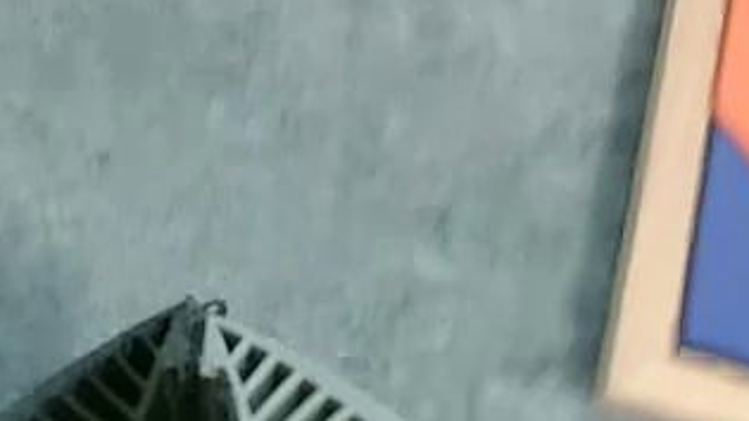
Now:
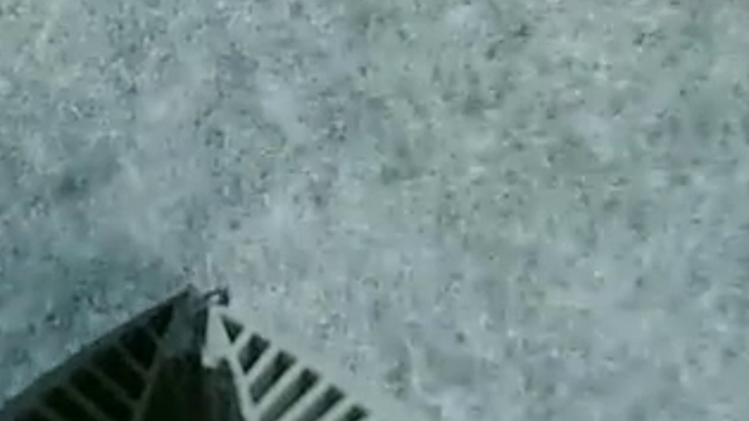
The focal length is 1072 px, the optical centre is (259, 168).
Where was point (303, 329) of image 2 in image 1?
out of view
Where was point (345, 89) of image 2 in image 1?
out of view
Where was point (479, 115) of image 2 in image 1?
out of view
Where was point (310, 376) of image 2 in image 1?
on the gripper
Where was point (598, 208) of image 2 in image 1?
out of view
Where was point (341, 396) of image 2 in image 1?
on the gripper
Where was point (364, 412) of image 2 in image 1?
on the gripper
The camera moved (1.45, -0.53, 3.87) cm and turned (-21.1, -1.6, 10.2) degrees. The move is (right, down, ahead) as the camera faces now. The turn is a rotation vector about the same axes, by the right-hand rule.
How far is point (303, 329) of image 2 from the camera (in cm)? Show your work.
In image 1: out of view, so can't triangulate
Depth by eye ≈ 14.1 cm
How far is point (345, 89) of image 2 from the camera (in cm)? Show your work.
In image 1: out of view, so can't triangulate
Depth by eye ≈ 14.5 cm
